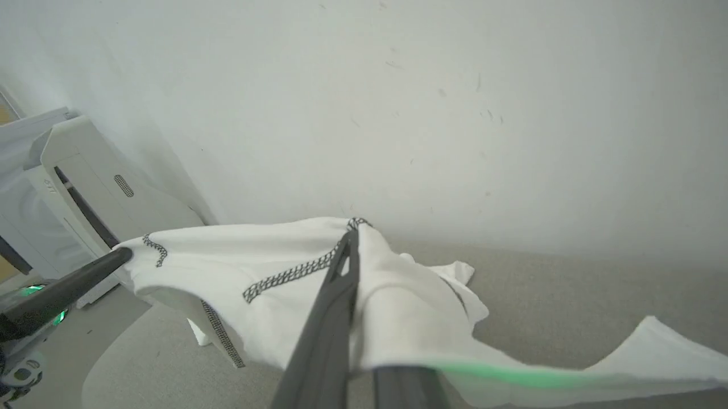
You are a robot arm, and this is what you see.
Looking at the spot at pixel (398,117) and the white appliance at (69,188), the one further back is the white appliance at (69,188).
The camera is separated from the spot at pixel (543,322) by 327 millimeters.
A string stretched from the spot at pixel (509,133) to the white appliance at (69,188) would measure 1197 millimeters.
The image puts the spot at pixel (494,230) at a depth of 622 millimeters.
From the lens, the spot at pixel (509,133) is about 490 millimeters away.
